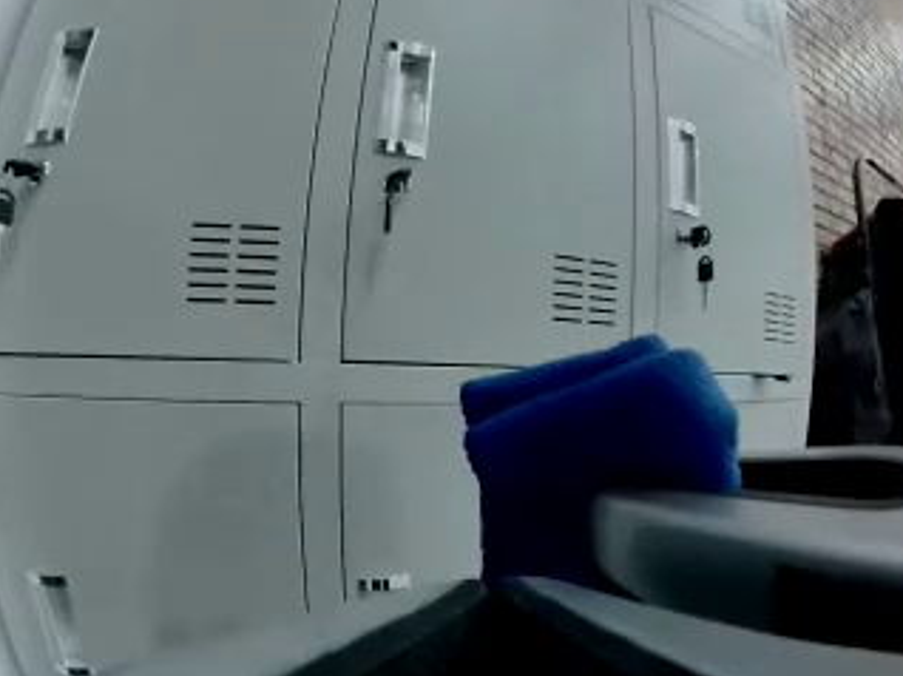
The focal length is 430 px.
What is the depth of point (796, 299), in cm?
48.4
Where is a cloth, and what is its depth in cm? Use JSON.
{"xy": [592, 455], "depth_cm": 11.3}
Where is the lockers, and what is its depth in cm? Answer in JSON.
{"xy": [433, 140], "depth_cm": 32.3}
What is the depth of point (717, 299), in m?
0.434
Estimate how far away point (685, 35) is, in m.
0.403
